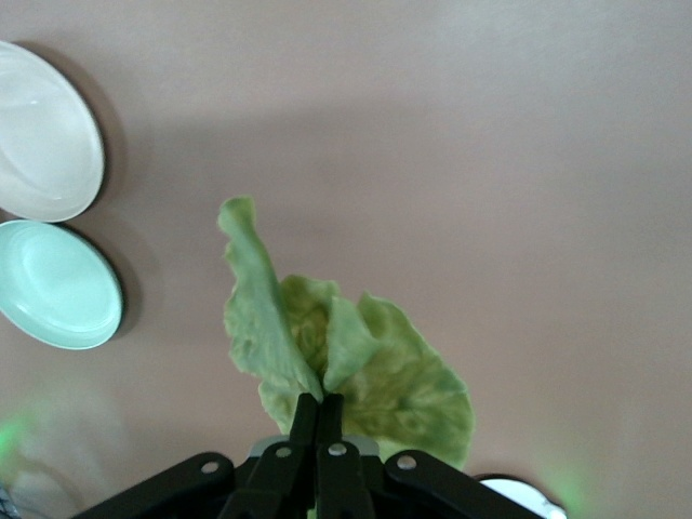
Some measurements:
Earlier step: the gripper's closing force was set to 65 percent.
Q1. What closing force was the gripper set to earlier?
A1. 65 percent

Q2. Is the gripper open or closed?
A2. The gripper is closed, with its fingers together.

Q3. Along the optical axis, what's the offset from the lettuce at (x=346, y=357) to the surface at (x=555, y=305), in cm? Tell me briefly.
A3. Around 34.5 cm, I think.

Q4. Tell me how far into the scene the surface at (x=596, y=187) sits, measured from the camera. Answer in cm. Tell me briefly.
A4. 42.7 cm, roughly.

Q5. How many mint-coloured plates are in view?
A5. There is one mint-coloured plate.

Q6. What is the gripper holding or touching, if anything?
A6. The gripper is holding a piece of leafy green lettuce.

